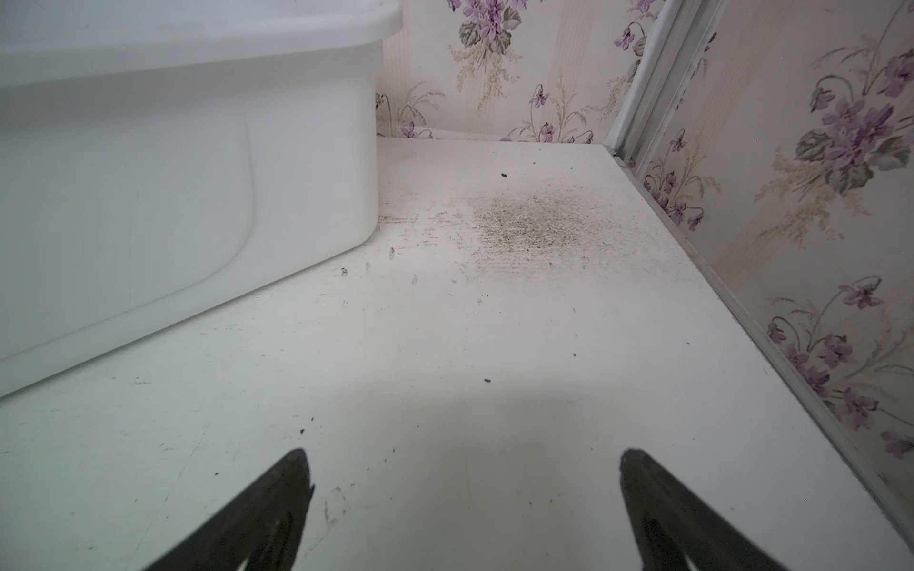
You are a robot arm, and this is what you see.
* **sideways and up-down TCP shift to the white plastic bin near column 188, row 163:** 12 cm left, 7 cm up
* **forward end effector travel left to the white plastic bin:** 9 cm
